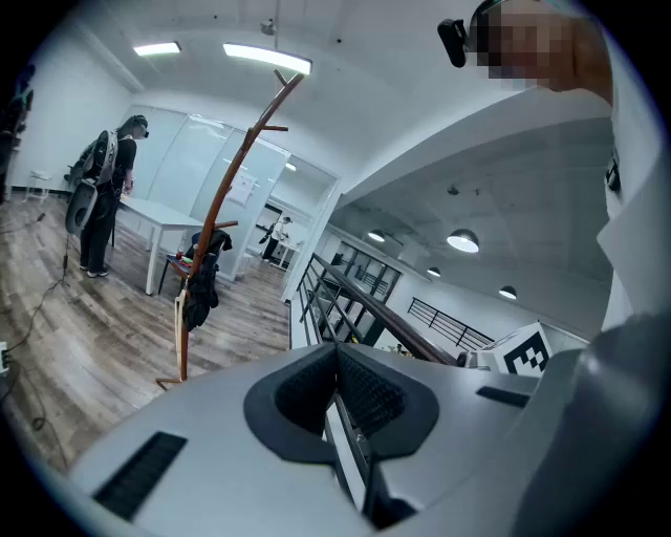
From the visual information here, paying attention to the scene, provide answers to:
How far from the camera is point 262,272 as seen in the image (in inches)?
158.39

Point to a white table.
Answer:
(156, 221)

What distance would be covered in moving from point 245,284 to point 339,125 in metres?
3.452

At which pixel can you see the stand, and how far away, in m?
(223,184), 0.461 m

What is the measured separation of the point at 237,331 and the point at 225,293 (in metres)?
0.891

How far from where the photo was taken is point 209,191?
7.171 feet

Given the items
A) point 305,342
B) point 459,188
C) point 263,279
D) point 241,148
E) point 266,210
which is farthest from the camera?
point 266,210

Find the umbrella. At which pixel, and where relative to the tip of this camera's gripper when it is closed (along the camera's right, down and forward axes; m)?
(203, 275), offset (-0.532, -0.012, 0.408)

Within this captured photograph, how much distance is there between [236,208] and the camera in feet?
7.871

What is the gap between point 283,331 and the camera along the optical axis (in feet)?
6.560

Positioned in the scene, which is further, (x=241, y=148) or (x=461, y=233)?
(x=461, y=233)

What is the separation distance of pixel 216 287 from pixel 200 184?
73.50 inches

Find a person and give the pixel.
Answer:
(99, 199)

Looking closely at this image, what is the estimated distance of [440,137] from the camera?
0.849 metres

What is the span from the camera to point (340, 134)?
255.0 cm

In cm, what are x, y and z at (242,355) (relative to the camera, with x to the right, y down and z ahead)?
(-90.3, 86.8, 127.0)

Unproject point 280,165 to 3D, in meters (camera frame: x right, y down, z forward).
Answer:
(-1.013, -1.790, 2.486)

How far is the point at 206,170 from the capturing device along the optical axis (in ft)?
6.852

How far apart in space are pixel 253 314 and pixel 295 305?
867mm

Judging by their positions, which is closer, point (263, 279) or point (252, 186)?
point (252, 186)

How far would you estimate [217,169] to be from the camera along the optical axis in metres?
2.155
